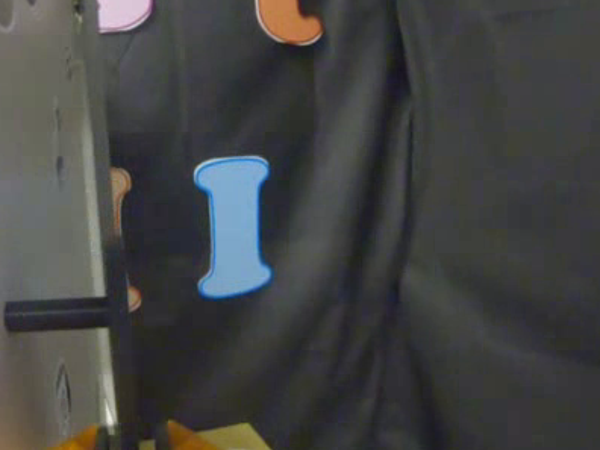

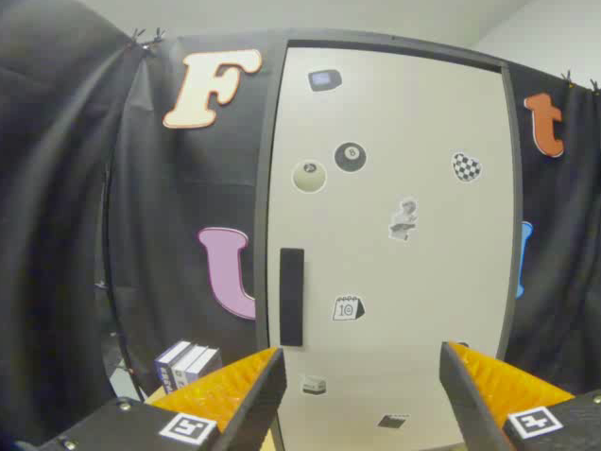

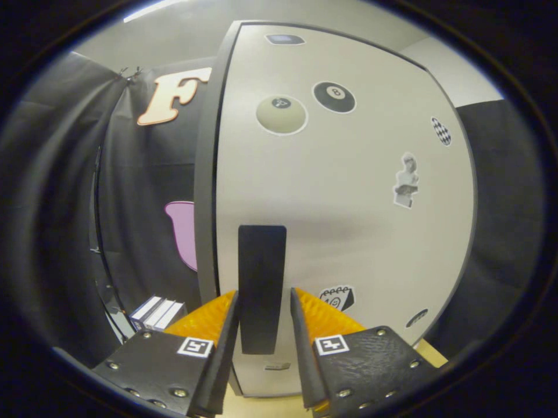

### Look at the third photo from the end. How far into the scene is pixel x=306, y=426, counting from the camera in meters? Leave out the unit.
1.108

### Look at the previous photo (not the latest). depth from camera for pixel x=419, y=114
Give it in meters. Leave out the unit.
0.307

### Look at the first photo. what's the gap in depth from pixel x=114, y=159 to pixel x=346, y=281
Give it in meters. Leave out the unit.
0.265

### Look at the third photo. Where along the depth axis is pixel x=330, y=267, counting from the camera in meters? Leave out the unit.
0.127

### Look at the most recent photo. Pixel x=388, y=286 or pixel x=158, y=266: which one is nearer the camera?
pixel x=388, y=286

